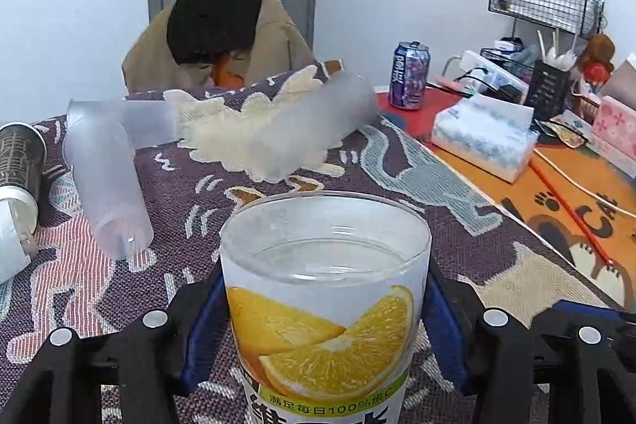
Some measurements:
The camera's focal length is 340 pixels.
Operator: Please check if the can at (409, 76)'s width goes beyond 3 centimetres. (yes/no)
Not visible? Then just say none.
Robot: yes
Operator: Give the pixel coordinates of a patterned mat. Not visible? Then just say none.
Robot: (191, 231)
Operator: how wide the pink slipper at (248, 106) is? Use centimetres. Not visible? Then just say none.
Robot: none
